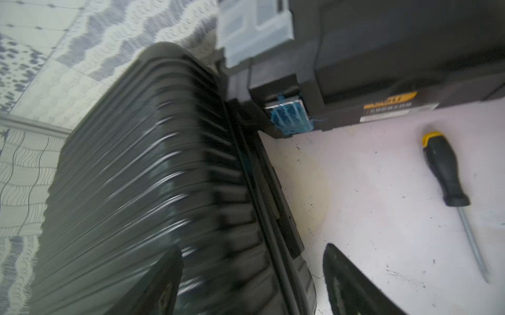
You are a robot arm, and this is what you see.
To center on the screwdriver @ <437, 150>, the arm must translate right.
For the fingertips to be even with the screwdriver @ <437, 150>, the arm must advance 13.6 cm.
